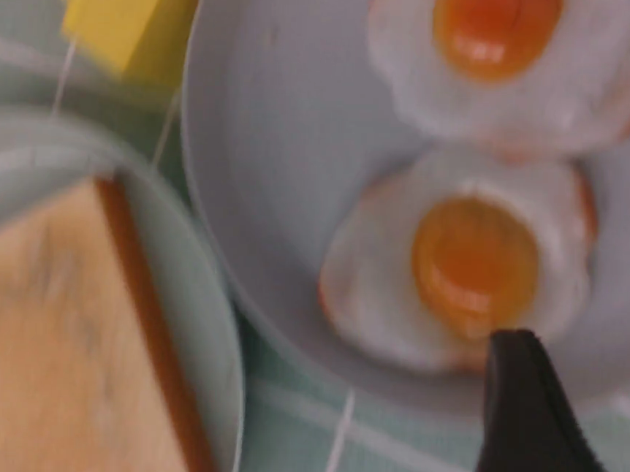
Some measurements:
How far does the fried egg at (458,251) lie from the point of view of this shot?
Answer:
213 mm.
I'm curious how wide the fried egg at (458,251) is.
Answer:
84 mm.
